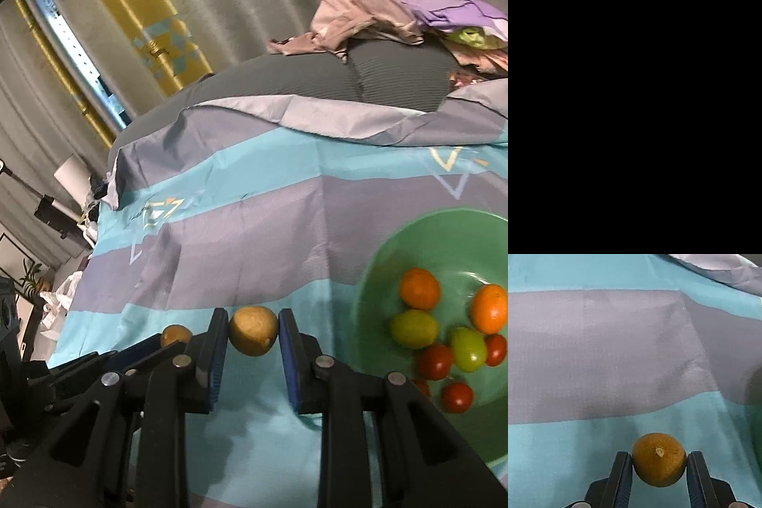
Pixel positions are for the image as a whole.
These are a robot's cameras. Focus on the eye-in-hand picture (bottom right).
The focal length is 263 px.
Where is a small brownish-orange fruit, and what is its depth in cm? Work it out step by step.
Location: (659, 460)
Edge pixels: (659, 432), (659, 487)
Size in the image = 487 - 432 = 55 px
Physical size ≈ 2.6 cm
Distance from the camera = focal length * physical size / size in the image = 263 * 2.6 / 55 = 12.4 cm
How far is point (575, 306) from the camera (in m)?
0.28
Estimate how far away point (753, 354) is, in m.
0.36
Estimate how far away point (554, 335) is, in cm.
27.3
